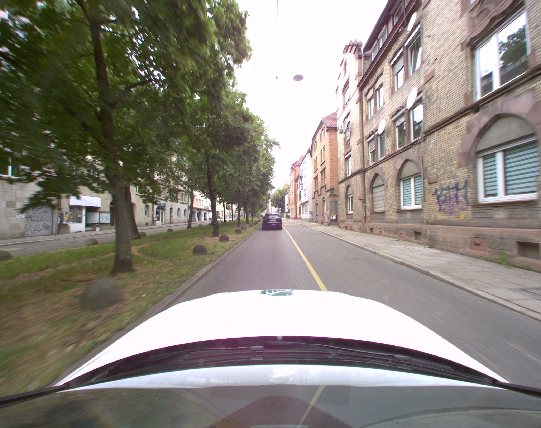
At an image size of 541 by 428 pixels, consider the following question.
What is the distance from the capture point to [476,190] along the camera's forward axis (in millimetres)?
6628

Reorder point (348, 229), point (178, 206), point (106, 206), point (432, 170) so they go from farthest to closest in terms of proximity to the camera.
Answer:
point (178, 206)
point (106, 206)
point (348, 229)
point (432, 170)

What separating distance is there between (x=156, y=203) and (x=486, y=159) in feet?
35.1

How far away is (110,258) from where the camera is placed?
251 inches

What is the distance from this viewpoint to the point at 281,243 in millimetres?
10423

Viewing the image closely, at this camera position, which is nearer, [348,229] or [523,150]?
[523,150]

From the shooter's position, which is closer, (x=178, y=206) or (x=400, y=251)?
(x=400, y=251)

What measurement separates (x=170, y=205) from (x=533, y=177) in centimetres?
4038

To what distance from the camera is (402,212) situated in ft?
35.1

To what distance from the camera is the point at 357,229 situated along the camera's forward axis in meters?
15.8

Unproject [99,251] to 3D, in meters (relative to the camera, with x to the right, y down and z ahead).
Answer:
(-6.76, 1.46, 7.84)

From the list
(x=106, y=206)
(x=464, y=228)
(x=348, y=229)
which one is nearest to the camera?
(x=464, y=228)

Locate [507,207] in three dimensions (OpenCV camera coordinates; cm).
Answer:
(649, -14, 563)

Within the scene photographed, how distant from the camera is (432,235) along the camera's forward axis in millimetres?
8236

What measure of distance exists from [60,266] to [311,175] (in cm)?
3463

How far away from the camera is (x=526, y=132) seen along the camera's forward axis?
17.3ft

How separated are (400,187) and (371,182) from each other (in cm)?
304

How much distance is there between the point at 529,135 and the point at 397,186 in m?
5.93

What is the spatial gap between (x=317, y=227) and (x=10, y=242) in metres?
23.5

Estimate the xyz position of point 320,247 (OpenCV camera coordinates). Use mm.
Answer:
(2051, 1537, 9054)

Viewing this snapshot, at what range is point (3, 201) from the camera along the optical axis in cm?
1375

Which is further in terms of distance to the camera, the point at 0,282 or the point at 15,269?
the point at 15,269

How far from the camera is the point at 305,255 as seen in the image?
7461 millimetres
